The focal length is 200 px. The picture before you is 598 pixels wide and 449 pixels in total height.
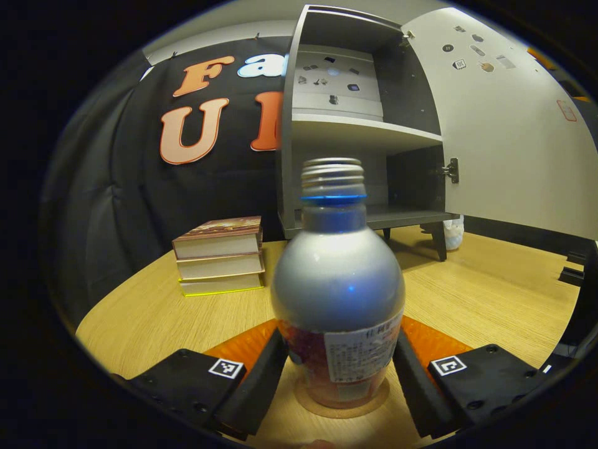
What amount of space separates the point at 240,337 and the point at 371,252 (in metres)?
0.104

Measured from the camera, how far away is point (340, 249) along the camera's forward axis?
0.264 feet

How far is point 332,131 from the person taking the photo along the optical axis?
1.103 feet

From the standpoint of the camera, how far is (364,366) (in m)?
0.079

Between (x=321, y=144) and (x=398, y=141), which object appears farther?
(x=321, y=144)

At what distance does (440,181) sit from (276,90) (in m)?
0.725

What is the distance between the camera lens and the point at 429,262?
401 mm

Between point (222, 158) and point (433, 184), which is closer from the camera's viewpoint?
point (433, 184)

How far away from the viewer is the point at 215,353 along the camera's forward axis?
0.085m

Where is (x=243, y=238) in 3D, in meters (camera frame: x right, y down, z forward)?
(-0.103, 0.029, 0.359)

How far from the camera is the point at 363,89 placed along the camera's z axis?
0.541 meters

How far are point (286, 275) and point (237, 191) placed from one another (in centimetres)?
67.8

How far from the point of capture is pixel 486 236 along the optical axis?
501 mm

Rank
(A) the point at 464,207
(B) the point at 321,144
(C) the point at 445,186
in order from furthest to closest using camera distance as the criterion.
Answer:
(B) the point at 321,144
(C) the point at 445,186
(A) the point at 464,207

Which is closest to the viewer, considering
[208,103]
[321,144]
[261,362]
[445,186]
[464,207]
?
[261,362]

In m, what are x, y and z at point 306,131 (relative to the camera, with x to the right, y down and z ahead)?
(0.007, -0.197, 0.339)

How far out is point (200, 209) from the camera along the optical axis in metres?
0.708

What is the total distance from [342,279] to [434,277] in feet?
1.229

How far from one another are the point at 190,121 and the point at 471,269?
1.086 metres

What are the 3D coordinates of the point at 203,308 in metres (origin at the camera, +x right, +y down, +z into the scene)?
(-0.180, 0.166, 0.303)

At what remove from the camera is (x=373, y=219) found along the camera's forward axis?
1.122 ft

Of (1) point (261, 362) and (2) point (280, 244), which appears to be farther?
(2) point (280, 244)

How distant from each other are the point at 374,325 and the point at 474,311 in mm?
277
